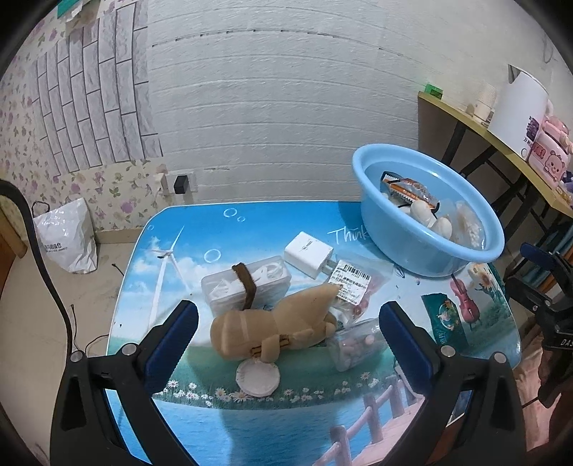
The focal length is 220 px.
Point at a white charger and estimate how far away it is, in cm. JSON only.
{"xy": [307, 253], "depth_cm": 24.1}
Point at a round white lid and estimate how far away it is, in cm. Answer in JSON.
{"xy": [257, 377], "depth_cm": 16.3}
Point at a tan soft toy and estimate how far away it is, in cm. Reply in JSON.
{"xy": [301, 321], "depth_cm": 16.7}
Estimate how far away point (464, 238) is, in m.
0.211
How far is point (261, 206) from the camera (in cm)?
33.0
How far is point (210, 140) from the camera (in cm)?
63.5
